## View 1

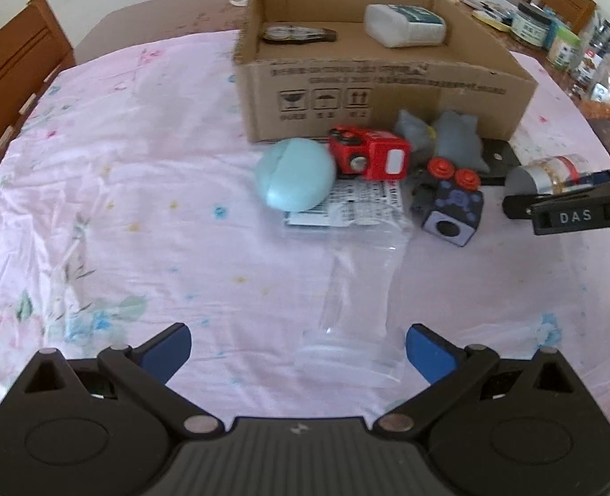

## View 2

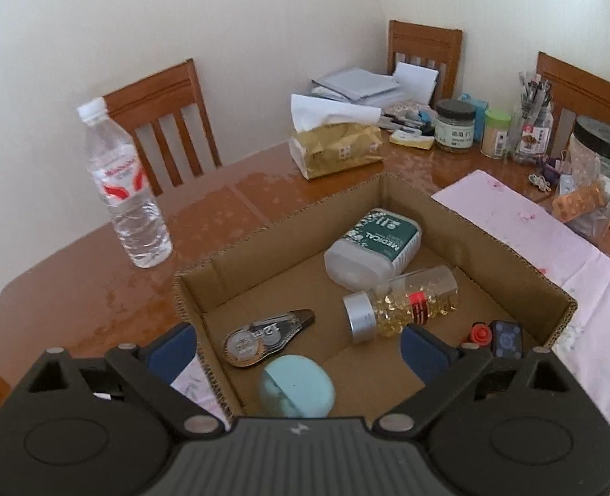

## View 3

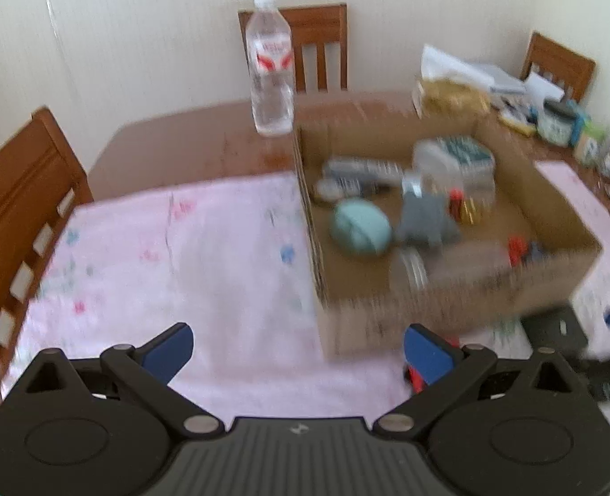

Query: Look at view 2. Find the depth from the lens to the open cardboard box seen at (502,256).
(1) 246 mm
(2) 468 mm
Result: (1)
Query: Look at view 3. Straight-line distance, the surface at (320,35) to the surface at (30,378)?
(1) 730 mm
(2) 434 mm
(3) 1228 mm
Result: (3)
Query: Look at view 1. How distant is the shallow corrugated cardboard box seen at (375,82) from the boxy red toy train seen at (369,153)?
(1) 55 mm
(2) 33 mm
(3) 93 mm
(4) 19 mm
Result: (1)
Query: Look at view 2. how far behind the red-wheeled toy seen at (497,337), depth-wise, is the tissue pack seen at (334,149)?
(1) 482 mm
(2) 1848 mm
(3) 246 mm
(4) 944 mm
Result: (3)
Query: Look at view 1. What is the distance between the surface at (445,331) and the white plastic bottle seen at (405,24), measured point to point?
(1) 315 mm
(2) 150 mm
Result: (1)
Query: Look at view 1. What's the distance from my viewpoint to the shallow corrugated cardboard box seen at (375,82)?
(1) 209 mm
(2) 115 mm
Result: (1)
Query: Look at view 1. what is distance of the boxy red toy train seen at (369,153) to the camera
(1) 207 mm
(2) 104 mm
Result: (1)
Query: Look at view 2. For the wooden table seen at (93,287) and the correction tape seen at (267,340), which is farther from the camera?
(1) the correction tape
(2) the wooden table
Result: (2)
